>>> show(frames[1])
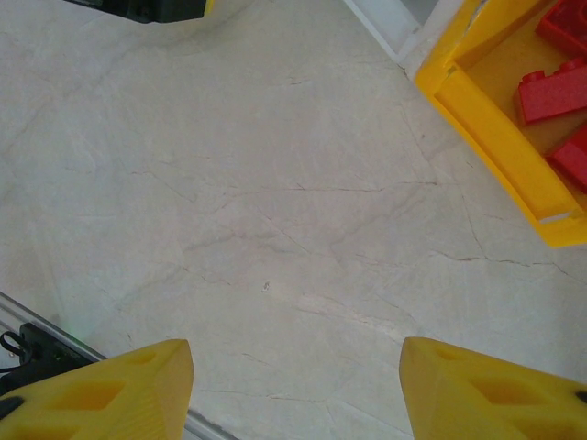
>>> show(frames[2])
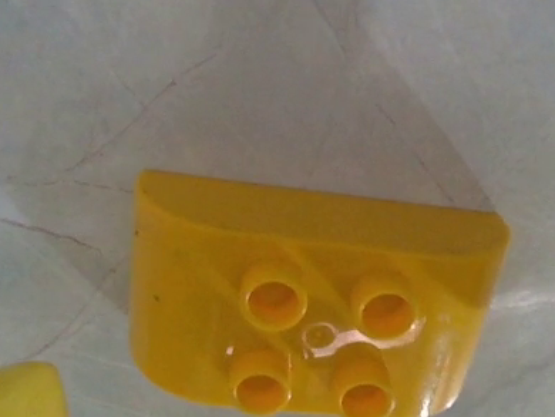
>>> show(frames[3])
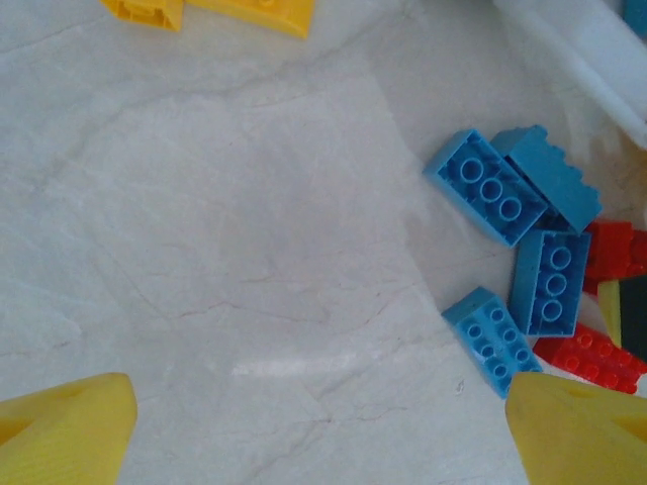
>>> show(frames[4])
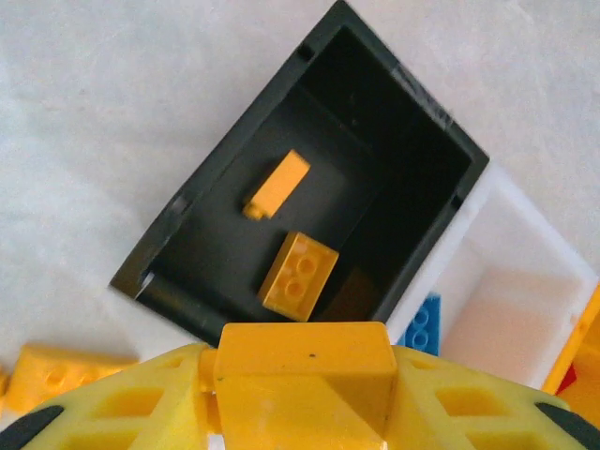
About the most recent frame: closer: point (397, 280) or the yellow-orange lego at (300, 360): yellow-orange lego at (300, 360)
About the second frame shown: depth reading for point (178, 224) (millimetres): 83
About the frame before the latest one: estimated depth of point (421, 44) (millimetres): 219
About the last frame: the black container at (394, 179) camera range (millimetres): 261
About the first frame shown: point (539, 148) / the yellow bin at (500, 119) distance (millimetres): 47
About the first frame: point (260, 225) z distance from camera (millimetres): 305
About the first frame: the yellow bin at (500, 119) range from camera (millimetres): 179
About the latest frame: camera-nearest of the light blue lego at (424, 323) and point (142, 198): point (142, 198)
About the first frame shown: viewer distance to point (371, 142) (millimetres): 253
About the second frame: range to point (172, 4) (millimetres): 83
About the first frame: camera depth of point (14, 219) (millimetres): 482
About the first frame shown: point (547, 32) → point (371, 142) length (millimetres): 111
